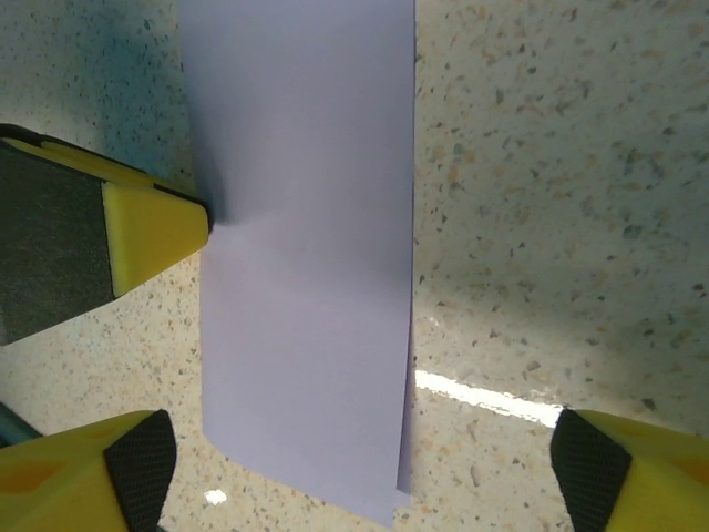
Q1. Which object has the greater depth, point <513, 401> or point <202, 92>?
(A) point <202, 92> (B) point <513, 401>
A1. A

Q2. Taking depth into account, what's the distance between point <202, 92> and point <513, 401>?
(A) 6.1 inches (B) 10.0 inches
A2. A

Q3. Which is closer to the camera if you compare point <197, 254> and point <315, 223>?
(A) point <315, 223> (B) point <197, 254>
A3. A

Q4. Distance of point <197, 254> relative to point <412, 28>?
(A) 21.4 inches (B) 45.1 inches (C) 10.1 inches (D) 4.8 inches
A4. D

